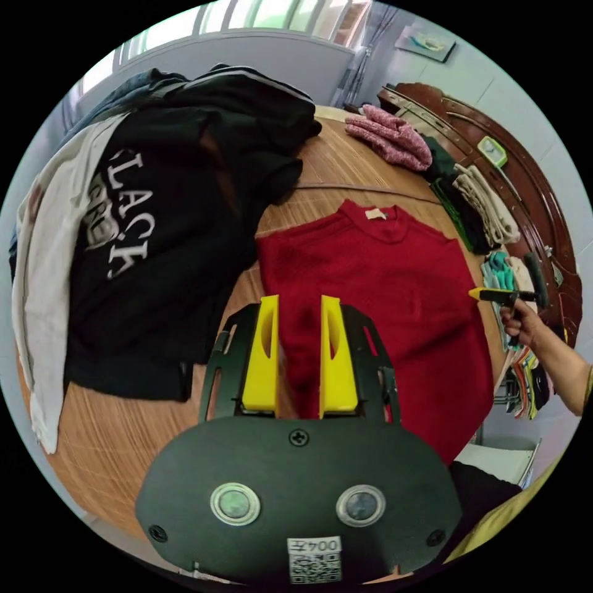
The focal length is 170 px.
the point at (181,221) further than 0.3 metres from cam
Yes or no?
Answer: no
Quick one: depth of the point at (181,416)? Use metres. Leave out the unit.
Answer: 0.175
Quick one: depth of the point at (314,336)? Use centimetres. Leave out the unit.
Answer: 23.1
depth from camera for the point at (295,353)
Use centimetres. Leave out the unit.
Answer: 21.7
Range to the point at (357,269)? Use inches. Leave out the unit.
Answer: 11.1
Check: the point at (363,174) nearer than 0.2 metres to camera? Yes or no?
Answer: no
